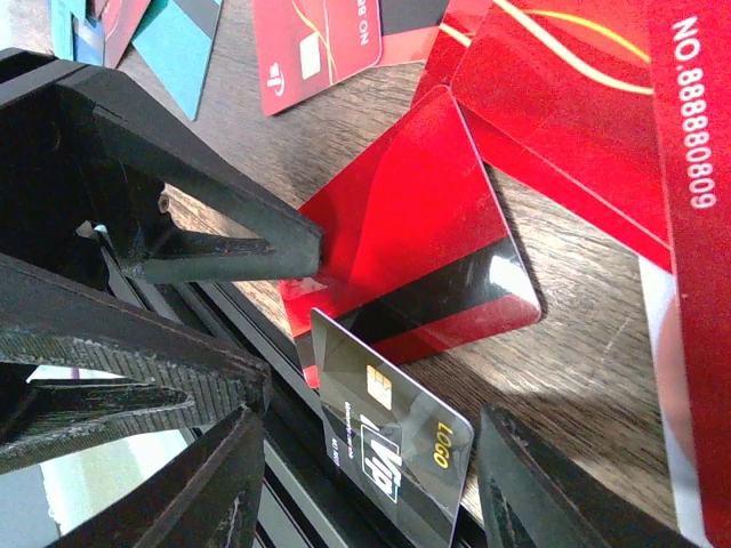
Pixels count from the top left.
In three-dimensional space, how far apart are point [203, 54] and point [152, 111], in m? Estimated: 0.070 m.
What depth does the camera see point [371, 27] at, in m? 0.108 m or so.
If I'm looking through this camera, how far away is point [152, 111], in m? The camera is 0.118 m from point [152, 111].
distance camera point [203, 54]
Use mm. Depth: 173 mm.
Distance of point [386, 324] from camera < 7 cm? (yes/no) No
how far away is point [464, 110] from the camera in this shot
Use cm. Maybe 9.2 cm.
